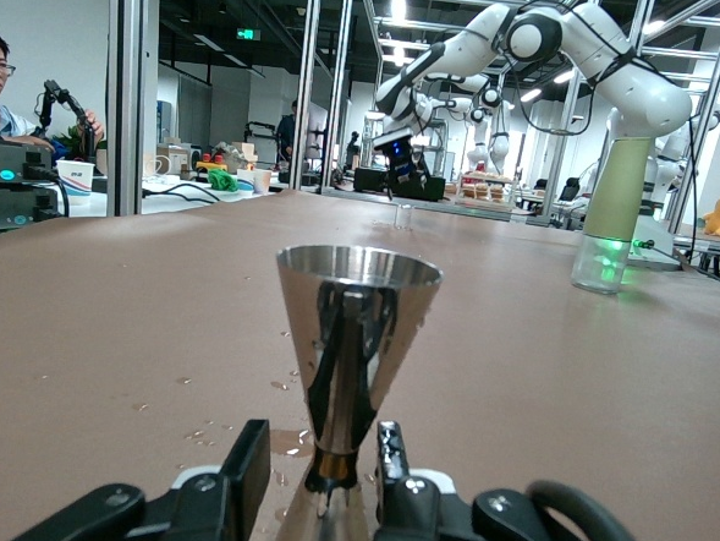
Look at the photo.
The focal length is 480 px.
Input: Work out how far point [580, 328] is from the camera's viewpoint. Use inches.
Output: 20.7 inches
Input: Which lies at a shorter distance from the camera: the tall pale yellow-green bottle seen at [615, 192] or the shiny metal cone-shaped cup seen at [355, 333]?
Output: the shiny metal cone-shaped cup
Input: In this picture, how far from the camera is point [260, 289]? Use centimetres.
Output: 51.2 centimetres
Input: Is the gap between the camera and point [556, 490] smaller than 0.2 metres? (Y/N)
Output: Y
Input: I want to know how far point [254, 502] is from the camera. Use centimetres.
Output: 14.0 centimetres
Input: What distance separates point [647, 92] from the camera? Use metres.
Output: 1.020 metres
